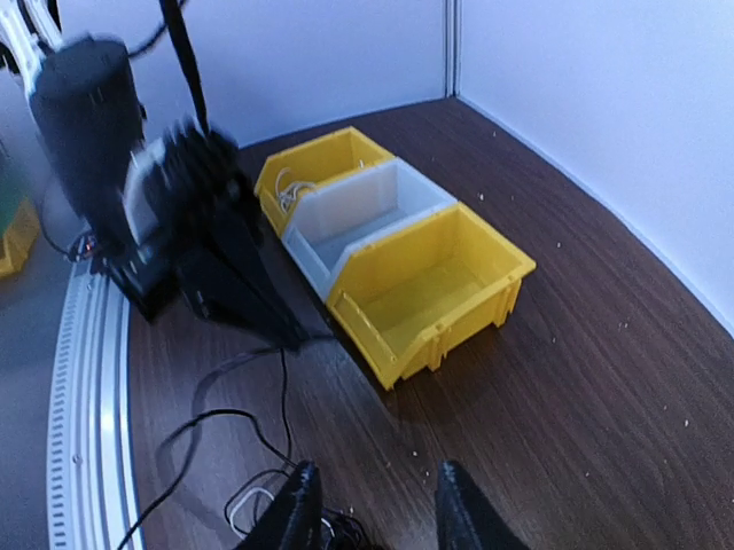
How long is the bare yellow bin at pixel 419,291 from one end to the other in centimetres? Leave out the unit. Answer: 18
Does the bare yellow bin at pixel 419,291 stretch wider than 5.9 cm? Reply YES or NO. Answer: YES
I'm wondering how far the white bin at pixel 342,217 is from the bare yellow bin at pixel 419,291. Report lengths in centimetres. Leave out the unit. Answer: 14
